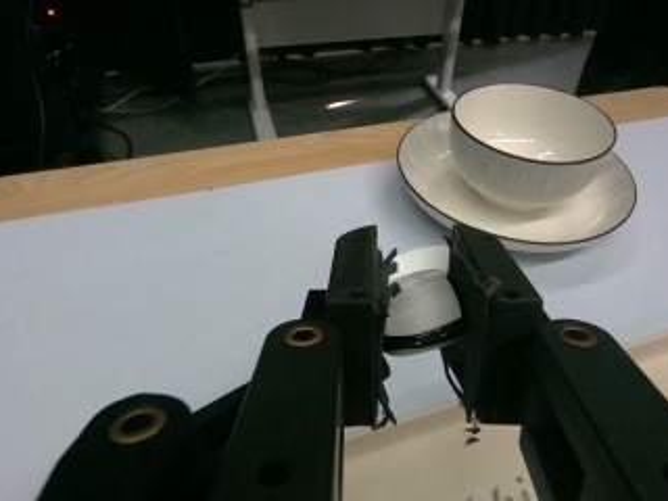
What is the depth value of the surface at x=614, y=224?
Roughly 28.9 cm.
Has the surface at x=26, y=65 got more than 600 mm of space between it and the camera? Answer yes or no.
Yes.
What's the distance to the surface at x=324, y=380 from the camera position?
That's 6.4 cm.
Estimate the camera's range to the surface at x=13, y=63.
Somewhere near 113.3 cm.
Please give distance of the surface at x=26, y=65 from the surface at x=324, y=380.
I'd say 138.3 cm.
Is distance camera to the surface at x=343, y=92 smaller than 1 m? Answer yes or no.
No.
